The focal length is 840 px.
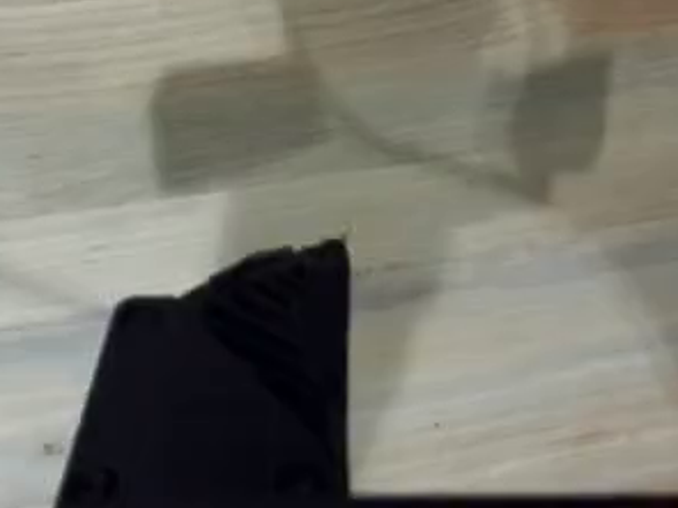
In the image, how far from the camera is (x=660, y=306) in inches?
16.05

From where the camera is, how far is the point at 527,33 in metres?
0.346

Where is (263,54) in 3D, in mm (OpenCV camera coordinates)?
(-30, -80, 332)

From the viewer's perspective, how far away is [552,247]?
0.386 meters

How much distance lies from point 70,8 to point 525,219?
21.2cm

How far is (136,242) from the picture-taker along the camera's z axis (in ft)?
1.157

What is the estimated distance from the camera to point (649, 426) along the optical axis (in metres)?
0.434

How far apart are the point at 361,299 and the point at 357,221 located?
0.037 metres

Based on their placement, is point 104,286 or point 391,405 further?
point 391,405

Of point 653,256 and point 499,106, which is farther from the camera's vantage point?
point 653,256

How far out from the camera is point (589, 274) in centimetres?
39.4

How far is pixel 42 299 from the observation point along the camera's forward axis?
355 millimetres

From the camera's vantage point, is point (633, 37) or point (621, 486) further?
point (621, 486)

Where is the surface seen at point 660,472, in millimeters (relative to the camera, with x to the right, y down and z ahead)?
(170, 115, 447)

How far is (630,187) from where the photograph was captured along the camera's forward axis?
38.1cm

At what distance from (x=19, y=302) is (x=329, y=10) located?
177mm

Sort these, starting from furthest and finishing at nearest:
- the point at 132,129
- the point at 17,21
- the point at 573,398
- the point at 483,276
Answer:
the point at 573,398, the point at 483,276, the point at 132,129, the point at 17,21

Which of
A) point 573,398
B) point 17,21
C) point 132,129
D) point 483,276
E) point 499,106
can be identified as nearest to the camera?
point 17,21

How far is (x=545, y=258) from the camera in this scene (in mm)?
388

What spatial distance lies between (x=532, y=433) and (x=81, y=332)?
22.2 centimetres

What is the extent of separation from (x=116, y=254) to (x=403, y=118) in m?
0.134

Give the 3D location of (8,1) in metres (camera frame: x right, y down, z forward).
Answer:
(-0.124, -0.095, 0.309)

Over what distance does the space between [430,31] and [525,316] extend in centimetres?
14.3
